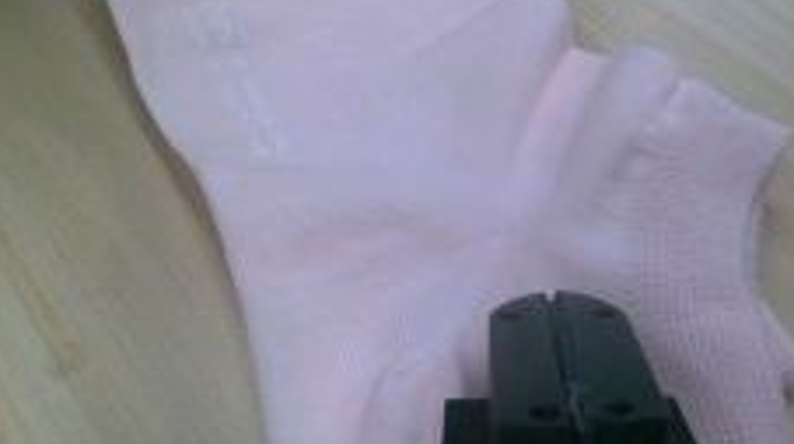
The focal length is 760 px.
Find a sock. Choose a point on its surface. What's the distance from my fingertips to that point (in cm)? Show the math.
Where the fingertips would meet: pixel (545, 358), depth ≈ 11.2 cm
Sock: pixel (445, 166), depth ≈ 13.0 cm
Ahead = object depth − fingertip depth = 13.0 − 11.2 = 1.8 cm
Right of the fingertips ≈ -1.5 cm
Down from the fingertips ≈ -3.2 cm
Distance = √(ahead² + right² + down²) = √(1.8² + (-1.5)² + (-3.2)²) = 4.0 cm
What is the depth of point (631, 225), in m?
0.11
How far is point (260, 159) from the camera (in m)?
0.13
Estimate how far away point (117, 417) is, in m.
0.11
